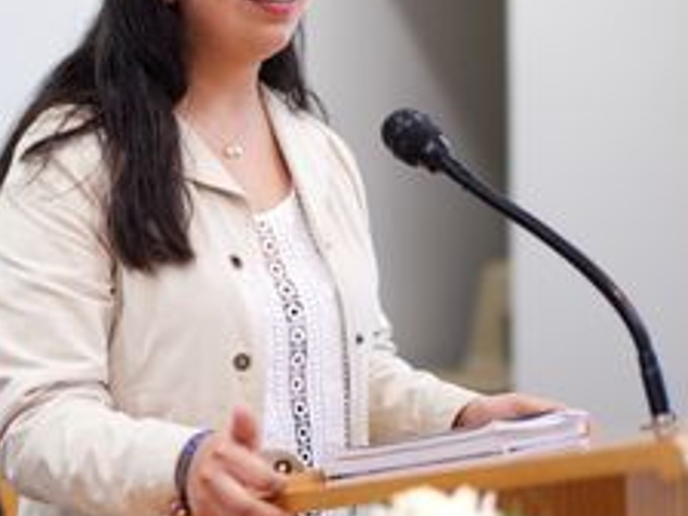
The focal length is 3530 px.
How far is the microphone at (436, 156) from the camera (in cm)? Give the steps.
Edge pixels: (384, 116), (675, 417)
Physical size across the view: about 35.6 cm
Apparent size = sqrt((675 - 384)^2 + (417 - 116)^2) = 419 px
Depth = focal length * physical size / apparent size = 3530 * 35.6 / 419 = 299.9 cm
